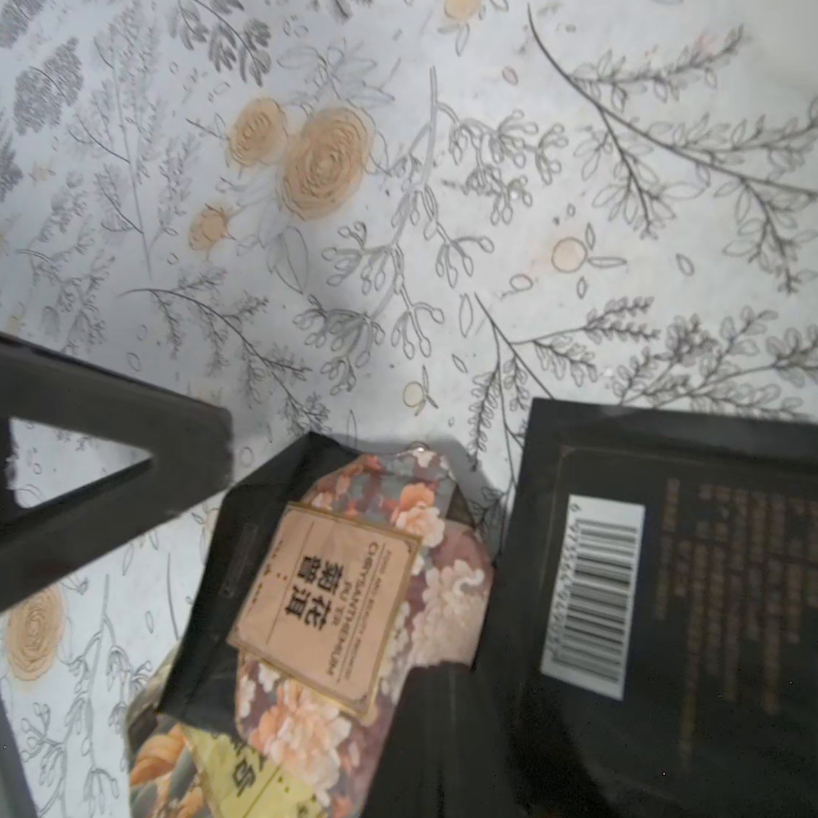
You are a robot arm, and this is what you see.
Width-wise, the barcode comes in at 16 millimetres.
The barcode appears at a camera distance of 106 millimetres.
